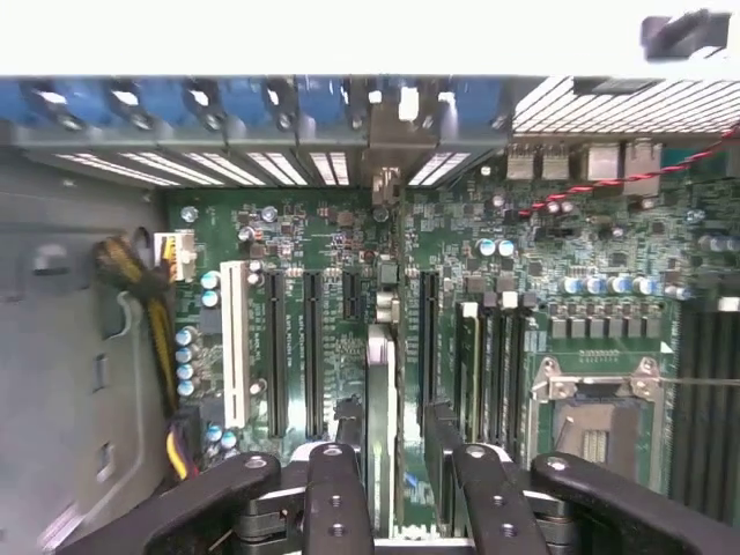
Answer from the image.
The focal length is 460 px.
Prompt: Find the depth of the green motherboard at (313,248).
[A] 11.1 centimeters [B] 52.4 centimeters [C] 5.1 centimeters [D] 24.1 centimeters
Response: D

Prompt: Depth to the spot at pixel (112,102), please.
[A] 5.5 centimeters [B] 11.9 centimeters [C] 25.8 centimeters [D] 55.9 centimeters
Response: B

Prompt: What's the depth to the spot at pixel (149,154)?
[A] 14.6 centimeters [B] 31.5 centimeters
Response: A

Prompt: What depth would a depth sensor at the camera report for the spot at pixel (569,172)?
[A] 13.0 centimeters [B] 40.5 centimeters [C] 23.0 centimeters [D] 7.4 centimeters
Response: C

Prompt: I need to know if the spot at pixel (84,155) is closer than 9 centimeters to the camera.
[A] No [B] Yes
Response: A

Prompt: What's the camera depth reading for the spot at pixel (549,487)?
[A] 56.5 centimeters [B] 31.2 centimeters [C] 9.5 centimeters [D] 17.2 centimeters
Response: C

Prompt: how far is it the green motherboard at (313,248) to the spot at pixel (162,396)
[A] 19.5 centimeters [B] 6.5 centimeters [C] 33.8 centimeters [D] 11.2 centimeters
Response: D

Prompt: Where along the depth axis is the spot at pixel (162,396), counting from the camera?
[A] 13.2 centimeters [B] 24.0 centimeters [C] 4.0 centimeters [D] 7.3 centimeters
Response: B

